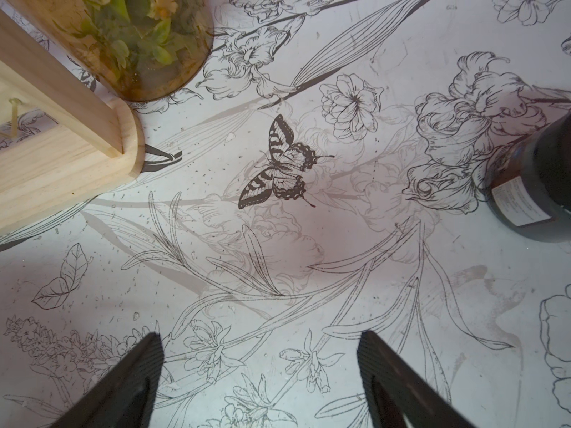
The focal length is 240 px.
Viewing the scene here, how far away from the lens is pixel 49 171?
22.1 cm

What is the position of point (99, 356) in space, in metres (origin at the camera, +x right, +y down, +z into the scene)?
(-0.162, 0.115, 0.194)

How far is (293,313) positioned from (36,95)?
233 mm

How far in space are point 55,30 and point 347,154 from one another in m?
0.255

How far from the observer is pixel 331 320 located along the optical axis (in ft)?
0.630

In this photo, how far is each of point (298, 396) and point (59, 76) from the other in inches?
11.30

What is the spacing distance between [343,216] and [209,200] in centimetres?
12.1

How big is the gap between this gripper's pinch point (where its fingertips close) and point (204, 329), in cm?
12.2

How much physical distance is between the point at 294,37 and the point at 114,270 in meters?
0.280

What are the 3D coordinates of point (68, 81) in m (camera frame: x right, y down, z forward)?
(-0.172, -0.098, 0.170)

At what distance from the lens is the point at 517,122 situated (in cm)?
21.7

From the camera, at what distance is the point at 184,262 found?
0.207 meters

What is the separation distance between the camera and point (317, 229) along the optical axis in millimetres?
208

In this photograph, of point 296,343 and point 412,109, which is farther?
point 412,109

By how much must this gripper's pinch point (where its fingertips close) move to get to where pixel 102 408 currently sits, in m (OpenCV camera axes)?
(-0.037, -0.002, -0.037)

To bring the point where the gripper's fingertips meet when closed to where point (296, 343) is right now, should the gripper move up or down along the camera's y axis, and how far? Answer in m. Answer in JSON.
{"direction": "down", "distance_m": 0.044}

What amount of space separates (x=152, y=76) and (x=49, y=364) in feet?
0.871

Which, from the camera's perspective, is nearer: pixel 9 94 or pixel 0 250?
pixel 9 94

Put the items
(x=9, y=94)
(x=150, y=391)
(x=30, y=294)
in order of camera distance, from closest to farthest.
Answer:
(x=150, y=391) → (x=9, y=94) → (x=30, y=294)

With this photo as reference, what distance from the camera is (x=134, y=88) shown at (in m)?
0.227

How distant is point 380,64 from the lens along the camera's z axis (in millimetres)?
237

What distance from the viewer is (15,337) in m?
0.201

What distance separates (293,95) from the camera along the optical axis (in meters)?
0.235

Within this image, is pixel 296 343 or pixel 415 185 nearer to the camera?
pixel 296 343

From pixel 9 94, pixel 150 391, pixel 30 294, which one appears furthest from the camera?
pixel 30 294

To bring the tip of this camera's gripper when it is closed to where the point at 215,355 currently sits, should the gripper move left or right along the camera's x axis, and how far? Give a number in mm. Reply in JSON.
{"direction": "left", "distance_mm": 47}

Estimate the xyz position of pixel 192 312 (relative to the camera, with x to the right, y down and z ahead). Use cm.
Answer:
(-8.0, 7.8, 19.8)
